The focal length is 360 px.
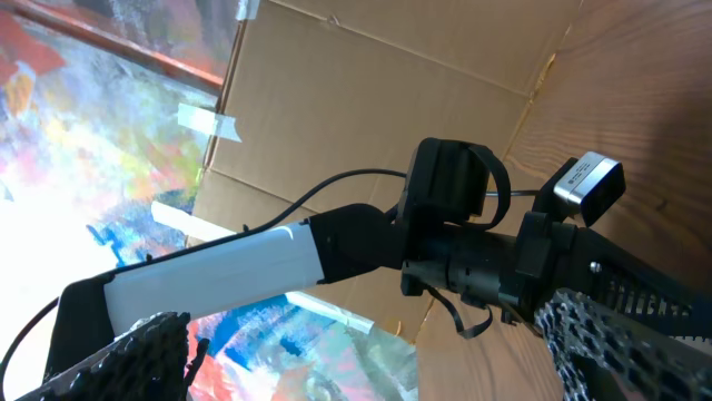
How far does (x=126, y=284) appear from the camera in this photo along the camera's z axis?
0.277m

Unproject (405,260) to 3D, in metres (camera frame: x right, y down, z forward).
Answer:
(0.043, 0.050, 0.295)

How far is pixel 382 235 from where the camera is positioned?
280 mm

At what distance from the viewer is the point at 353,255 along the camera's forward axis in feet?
0.912

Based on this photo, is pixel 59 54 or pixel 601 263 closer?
pixel 601 263

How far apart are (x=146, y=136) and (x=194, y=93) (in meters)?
0.176

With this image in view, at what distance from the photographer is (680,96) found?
1.032 feet

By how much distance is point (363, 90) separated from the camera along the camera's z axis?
74.1cm

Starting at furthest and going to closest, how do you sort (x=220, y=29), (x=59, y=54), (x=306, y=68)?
(x=59, y=54) > (x=220, y=29) > (x=306, y=68)

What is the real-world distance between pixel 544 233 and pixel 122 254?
1.074 m

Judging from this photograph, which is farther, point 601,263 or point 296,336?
point 296,336

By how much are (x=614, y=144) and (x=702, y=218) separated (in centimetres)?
15.6

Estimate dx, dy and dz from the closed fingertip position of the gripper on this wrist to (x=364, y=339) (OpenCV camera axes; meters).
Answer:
(0.029, 0.312, 0.798)

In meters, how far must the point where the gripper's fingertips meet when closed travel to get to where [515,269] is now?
0.170

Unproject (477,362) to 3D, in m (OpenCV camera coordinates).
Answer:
(0.171, 0.223, 0.490)

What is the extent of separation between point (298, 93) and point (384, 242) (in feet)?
1.865

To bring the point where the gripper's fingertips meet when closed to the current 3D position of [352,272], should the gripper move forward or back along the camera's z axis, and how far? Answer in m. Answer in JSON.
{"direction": "forward", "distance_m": 0.183}

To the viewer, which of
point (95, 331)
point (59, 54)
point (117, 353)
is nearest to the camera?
point (117, 353)

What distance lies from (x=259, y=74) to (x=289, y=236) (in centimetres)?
59.7

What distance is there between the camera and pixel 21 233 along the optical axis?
1022 mm

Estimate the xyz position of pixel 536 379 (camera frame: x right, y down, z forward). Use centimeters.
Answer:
(18.2, 17.8, 35.4)

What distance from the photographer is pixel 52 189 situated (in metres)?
0.981

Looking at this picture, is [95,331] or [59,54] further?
[59,54]

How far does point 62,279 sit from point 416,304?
1007 mm

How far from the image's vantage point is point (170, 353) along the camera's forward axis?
8.4 centimetres

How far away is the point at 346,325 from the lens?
896 millimetres

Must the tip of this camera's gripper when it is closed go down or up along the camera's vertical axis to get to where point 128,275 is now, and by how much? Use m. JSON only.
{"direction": "down", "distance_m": 0.025}
